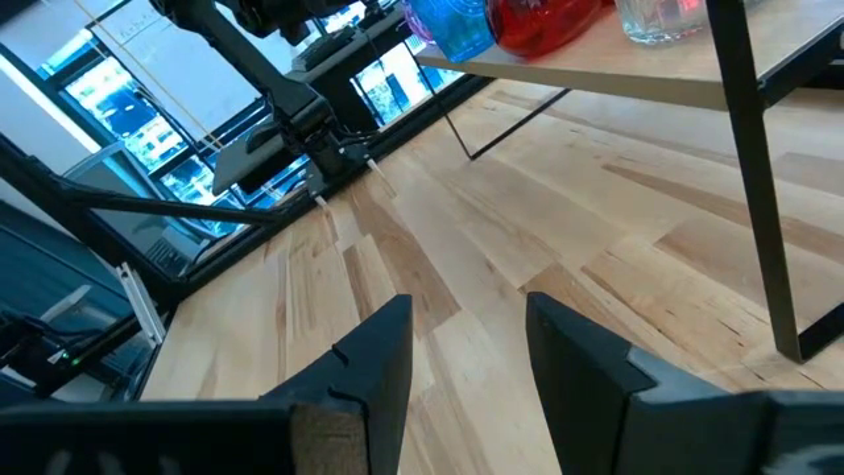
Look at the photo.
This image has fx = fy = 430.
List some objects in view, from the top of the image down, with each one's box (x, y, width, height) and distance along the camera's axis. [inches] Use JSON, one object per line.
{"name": "blue glass", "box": [410, 0, 83, 62], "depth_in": 13.0}
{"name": "clear glass", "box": [66, 57, 121, 113], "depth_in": 109.9}

